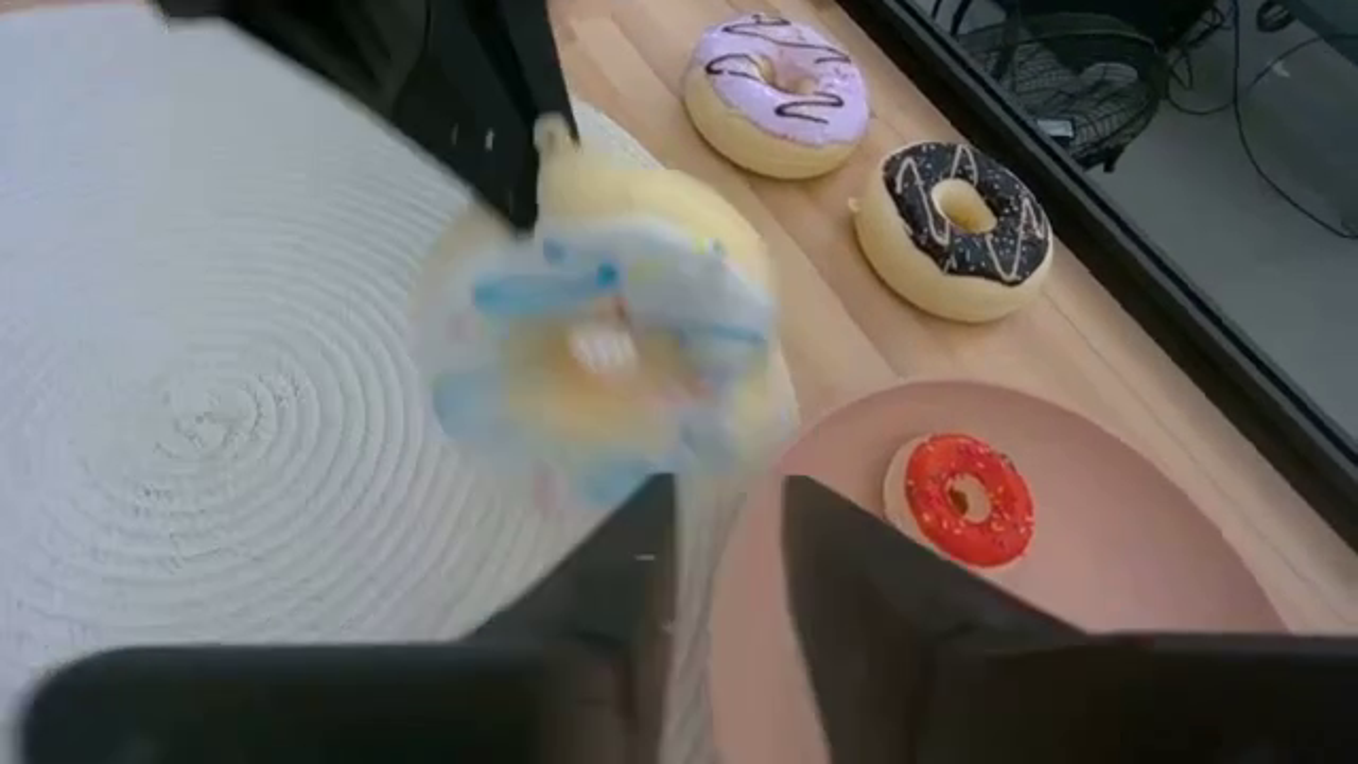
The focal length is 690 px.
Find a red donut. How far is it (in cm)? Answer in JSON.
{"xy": [955, 480], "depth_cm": 22.4}
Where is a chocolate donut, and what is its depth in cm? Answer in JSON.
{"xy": [1002, 253], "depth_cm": 26.5}
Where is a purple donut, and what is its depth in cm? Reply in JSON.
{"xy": [809, 107], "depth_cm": 28.1}
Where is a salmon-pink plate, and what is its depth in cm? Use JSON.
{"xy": [1129, 565], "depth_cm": 24.5}
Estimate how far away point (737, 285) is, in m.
0.123
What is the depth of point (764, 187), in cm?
29.5
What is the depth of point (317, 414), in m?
0.206
